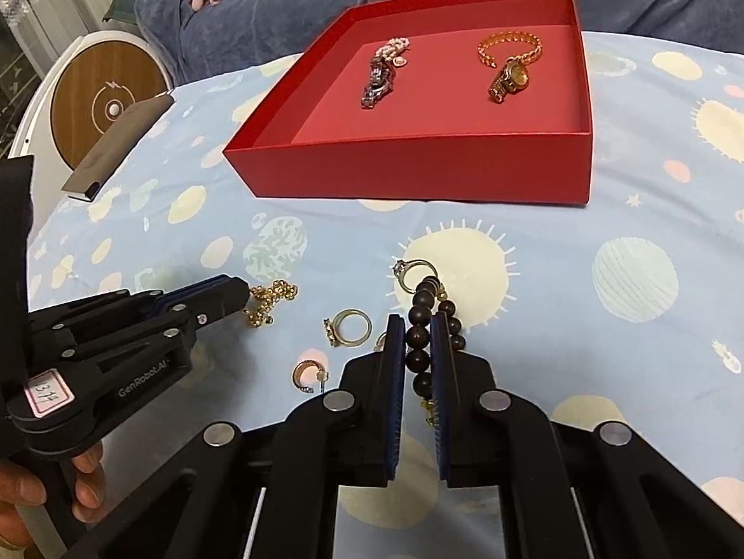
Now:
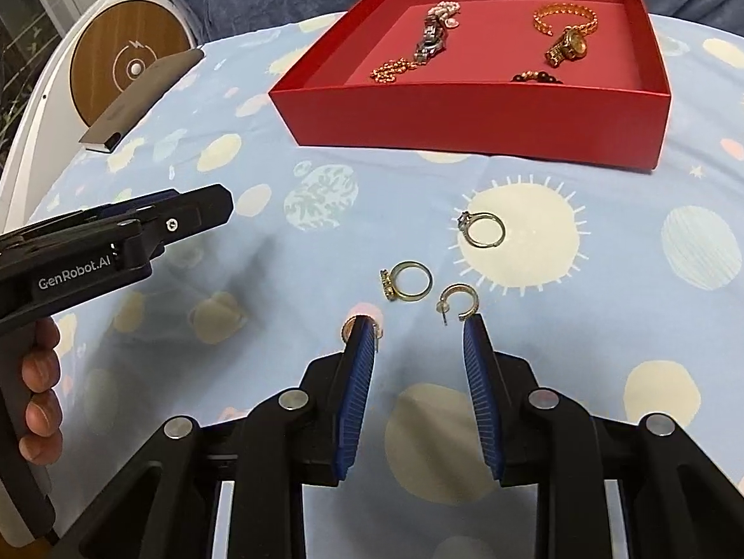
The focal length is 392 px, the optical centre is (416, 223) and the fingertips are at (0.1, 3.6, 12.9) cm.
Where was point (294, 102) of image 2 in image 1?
[246, 160]
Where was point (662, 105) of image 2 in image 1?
[586, 143]
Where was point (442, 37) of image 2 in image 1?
[389, 78]
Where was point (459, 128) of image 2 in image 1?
[398, 177]
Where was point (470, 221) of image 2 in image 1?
[405, 269]
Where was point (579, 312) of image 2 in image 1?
[506, 351]
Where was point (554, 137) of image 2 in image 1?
[485, 180]
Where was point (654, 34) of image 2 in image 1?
[583, 65]
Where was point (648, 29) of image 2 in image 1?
[582, 59]
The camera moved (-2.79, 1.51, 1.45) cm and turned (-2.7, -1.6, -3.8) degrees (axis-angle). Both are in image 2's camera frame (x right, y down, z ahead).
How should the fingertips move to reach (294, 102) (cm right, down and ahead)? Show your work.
Match in image 1: (246, 160)
Lens distortion: too large to triangulate
Depth ≈ 23.6 cm
Right of the camera ≈ -7.8 cm
Down from the camera ≈ -7.8 cm
Offset = (right, down, depth) - fingertips = (-7.8, -7.8, 23.6) - (0.1, 3.6, 12.9) = (-7.9, -11.4, 10.7) cm
Between the fingers? no
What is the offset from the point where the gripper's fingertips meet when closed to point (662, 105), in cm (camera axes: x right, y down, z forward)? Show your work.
Match in image 1: (586, 143)
Lens distortion: too large to triangulate
Depth ≈ 14.9 cm
Right of the camera ≈ 11.4 cm
Down from the camera ≈ -5.4 cm
Offset = (right, down, depth) - fingertips = (11.4, -5.4, 14.9) - (0.1, 3.6, 12.9) = (11.3, -9.0, 2.0) cm
Between the fingers? no
